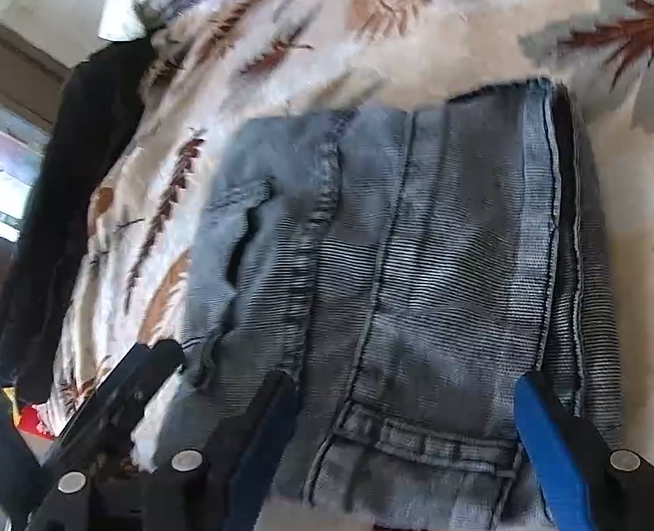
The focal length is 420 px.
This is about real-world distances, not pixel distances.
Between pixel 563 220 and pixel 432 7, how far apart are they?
0.788 feet

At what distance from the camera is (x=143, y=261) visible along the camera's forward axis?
437mm

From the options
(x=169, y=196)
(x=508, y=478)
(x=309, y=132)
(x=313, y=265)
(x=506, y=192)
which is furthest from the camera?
(x=169, y=196)

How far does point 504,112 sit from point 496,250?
0.201 ft

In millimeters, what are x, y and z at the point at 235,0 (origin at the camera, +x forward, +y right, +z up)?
(633, -183, 464)

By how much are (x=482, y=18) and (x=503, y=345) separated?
235 millimetres

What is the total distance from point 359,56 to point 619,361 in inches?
11.86

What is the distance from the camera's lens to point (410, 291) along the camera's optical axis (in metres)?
0.159

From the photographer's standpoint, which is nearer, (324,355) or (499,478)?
(499,478)

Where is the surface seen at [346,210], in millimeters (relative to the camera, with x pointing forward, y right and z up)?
(185, 9, 24)

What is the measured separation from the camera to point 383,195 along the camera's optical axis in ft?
0.579

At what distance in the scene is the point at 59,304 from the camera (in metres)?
0.595

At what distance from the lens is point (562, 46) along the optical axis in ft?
0.647

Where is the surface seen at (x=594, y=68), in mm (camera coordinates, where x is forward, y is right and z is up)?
(179, 142, 110)

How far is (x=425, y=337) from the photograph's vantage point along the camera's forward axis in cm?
15.1

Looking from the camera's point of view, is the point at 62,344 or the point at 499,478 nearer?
the point at 499,478

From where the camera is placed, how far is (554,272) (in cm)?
13.5

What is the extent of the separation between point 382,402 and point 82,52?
154.1 cm

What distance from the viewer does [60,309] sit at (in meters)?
0.593

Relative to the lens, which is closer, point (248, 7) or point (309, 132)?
point (309, 132)

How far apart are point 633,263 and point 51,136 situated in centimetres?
80.4

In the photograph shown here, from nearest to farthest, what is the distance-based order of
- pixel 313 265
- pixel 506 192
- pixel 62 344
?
pixel 506 192 → pixel 313 265 → pixel 62 344

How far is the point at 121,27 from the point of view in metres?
0.726
